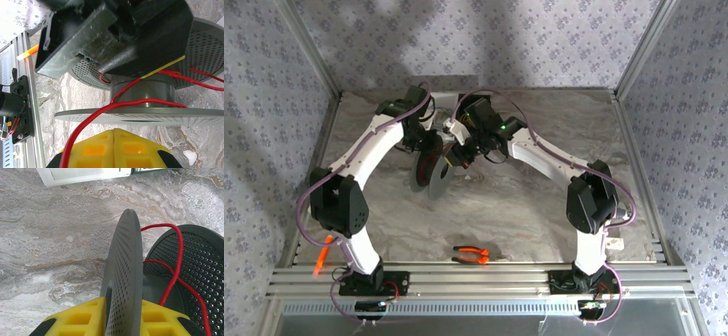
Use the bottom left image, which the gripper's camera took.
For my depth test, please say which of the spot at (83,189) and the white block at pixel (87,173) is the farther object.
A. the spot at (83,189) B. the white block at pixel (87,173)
A.
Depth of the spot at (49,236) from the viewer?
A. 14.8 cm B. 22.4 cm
B.
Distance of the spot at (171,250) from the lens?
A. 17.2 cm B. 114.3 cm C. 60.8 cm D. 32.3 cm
A.
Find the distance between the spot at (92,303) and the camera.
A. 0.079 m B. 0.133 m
A.
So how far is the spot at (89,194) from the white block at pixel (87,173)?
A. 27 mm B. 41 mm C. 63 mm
B.
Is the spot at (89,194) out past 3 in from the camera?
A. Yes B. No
A.
